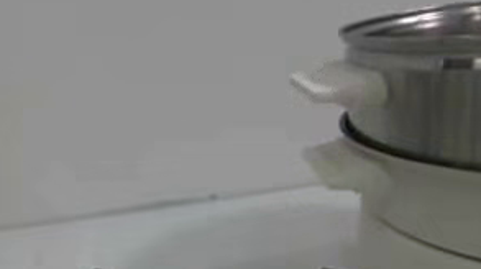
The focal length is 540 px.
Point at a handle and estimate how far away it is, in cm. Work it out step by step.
Pixel: (347, 86)
Edge pixels: (294, 85), (384, 85)
Size in pixels = 384 - 294 = 90 px
Real size ≈ 6.0 cm
Depth = focal length · real size / size in pixels = 540 · 6.0 / 90 = 36.0 cm
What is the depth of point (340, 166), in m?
0.367
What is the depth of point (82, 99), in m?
0.670
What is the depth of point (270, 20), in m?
0.652
